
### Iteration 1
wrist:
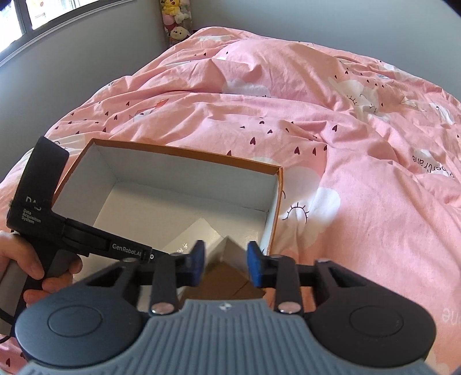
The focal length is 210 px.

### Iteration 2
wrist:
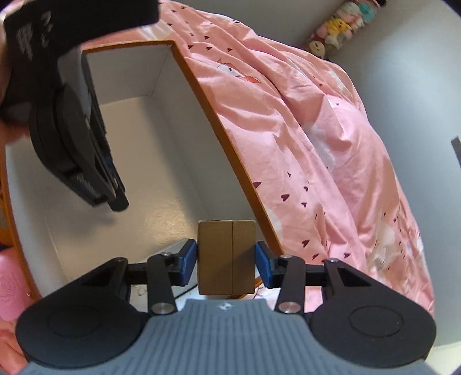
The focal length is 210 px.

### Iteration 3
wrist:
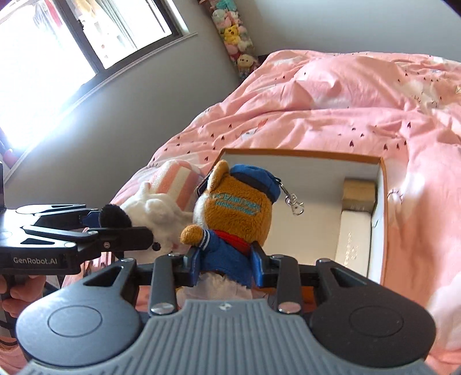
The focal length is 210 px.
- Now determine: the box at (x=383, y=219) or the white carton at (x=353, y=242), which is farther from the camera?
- Probably the white carton.
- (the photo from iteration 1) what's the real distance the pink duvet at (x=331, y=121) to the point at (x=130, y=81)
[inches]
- My estimate is 24.0 inches.
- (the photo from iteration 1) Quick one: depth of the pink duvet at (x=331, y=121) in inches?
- Estimated at 15.2 inches.
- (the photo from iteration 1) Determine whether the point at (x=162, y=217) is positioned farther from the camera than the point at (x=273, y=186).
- yes
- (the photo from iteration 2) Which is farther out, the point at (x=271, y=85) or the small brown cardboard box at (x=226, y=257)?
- That would be the point at (x=271, y=85).
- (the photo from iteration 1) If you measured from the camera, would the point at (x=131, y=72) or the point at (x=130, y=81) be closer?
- It's the point at (x=130, y=81).
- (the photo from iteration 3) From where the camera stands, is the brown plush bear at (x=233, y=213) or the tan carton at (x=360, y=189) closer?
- Closer: the brown plush bear
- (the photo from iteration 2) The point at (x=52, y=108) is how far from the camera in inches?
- The point at (x=52, y=108) sits about 2.6 inches away.
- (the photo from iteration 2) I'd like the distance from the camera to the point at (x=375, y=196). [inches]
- The point at (x=375, y=196) sits about 16.9 inches away.
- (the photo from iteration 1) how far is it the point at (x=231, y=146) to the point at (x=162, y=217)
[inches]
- ~6.6 inches
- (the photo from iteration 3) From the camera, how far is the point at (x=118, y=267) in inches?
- Close to 3.0 inches.
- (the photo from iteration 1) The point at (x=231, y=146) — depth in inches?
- About 14.3 inches from the camera.
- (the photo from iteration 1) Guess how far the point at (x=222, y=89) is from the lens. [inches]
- Estimated at 21.7 inches.
